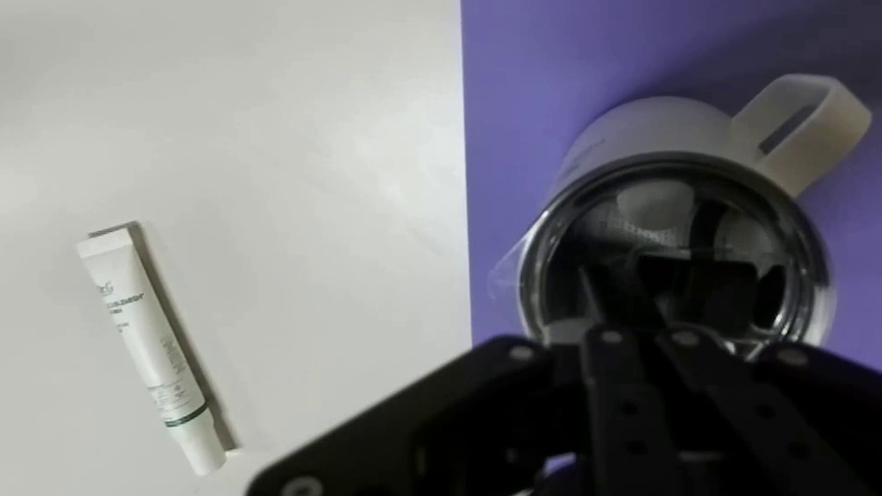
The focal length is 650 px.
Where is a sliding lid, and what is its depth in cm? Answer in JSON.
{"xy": [661, 208], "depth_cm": 18.1}
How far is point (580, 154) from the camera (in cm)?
21.7
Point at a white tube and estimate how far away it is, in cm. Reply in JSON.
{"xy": [151, 342], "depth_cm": 34.2}
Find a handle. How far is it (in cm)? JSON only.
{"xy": [821, 129], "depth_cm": 17.3}
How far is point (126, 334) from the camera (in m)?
0.340
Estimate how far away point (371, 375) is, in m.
0.338
